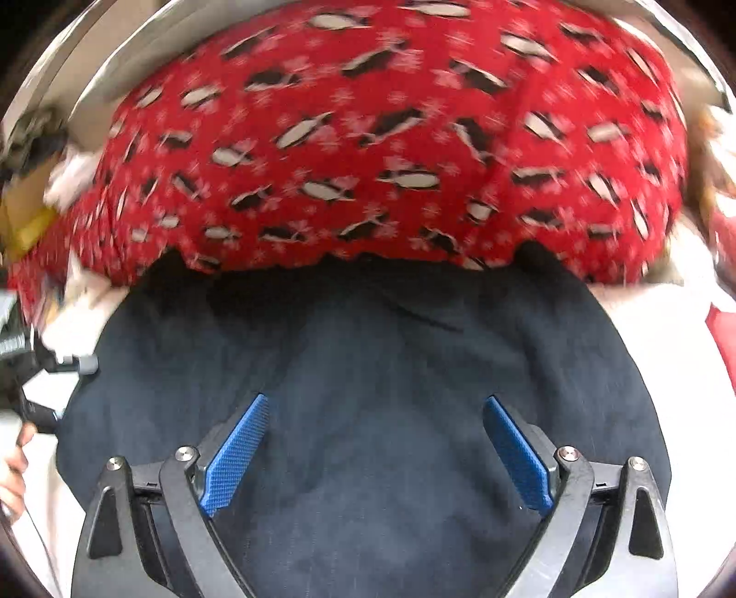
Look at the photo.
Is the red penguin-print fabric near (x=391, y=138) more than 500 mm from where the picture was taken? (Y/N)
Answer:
N
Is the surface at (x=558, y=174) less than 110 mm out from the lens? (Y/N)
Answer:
N
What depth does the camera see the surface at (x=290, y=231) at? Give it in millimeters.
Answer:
Approximately 290 mm
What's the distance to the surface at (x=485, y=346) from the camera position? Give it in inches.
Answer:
Approximately 6.8 in
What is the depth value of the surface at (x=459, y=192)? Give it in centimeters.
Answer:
Approximately 24.9 cm
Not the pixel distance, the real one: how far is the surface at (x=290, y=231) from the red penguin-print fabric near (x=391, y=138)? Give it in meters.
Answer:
Approximately 0.145 m
